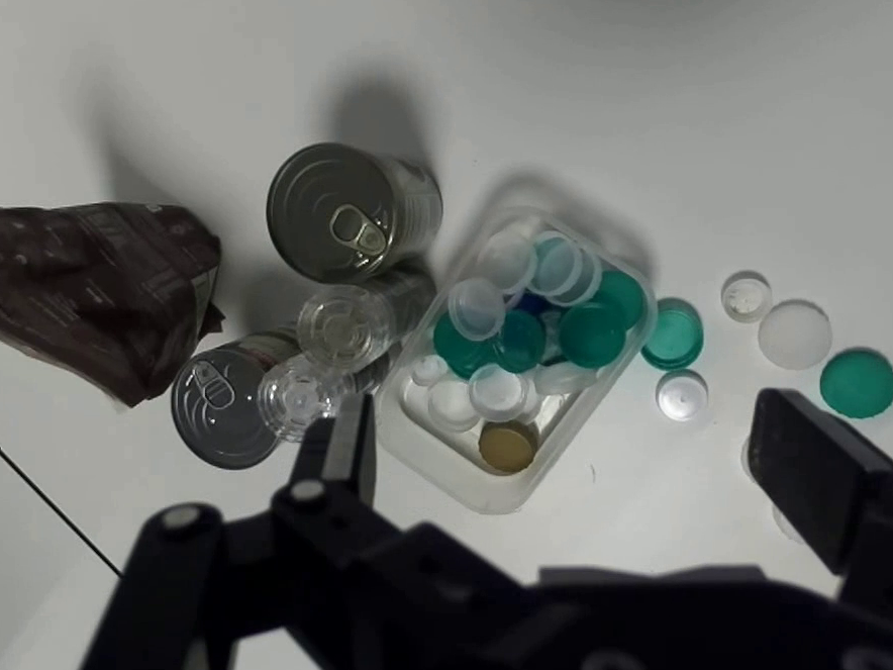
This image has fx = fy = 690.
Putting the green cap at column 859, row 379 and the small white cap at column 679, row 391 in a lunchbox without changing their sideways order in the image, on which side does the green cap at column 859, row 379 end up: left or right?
right
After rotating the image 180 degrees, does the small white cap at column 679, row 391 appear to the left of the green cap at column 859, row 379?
no
